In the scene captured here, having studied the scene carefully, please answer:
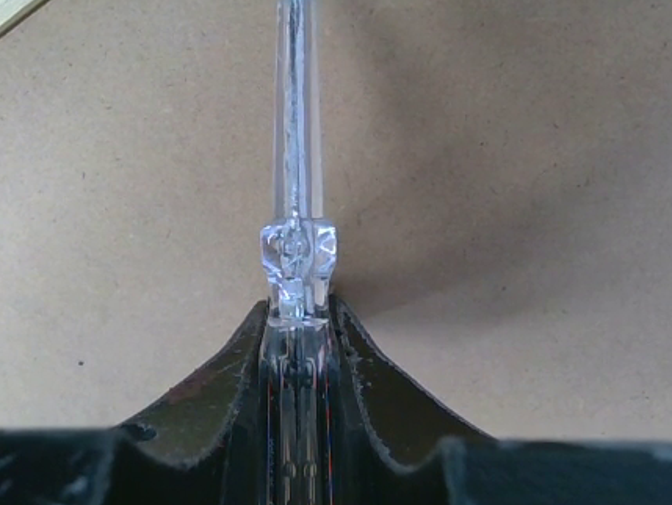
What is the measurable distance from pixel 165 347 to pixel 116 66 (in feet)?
0.279

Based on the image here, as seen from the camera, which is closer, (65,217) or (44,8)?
(44,8)

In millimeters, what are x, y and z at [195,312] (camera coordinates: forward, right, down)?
(169, -39, 17)

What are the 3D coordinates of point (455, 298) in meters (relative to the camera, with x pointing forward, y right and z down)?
(0.148, 0.028, 0.011)

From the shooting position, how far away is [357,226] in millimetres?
142

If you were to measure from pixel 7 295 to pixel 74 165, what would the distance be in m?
0.060

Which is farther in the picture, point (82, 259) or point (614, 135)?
point (82, 259)

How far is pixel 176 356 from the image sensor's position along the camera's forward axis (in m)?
0.182

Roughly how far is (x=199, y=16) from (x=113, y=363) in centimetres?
11.6

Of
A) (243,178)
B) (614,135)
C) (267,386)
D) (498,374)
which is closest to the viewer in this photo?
(267,386)

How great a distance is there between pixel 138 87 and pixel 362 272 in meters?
0.067

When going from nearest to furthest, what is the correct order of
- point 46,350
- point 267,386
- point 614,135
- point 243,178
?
point 267,386, point 614,135, point 243,178, point 46,350

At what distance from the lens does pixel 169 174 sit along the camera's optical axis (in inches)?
5.64

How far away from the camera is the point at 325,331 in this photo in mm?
101

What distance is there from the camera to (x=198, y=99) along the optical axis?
0.427 ft

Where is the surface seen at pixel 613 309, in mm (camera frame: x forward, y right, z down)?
(141, 63, 13)

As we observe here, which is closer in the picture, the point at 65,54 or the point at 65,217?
the point at 65,54

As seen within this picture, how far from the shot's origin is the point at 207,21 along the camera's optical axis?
11.9 centimetres

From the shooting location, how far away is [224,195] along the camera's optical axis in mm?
144

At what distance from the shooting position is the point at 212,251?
155 mm

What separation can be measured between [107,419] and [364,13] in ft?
0.535

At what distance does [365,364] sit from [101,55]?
0.087m

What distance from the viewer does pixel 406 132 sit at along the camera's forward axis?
0.125 meters
